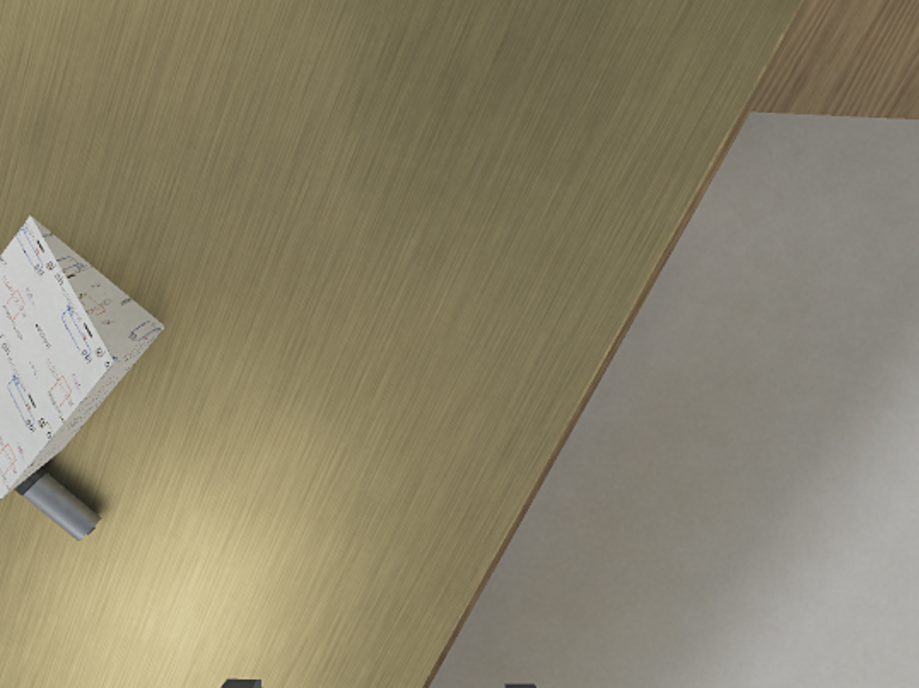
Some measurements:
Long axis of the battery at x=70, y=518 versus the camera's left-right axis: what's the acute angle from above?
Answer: 46 degrees
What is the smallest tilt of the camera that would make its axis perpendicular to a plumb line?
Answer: 73 degrees
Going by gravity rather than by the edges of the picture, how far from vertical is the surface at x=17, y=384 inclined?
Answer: 55 degrees
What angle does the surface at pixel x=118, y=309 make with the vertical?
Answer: 0 degrees
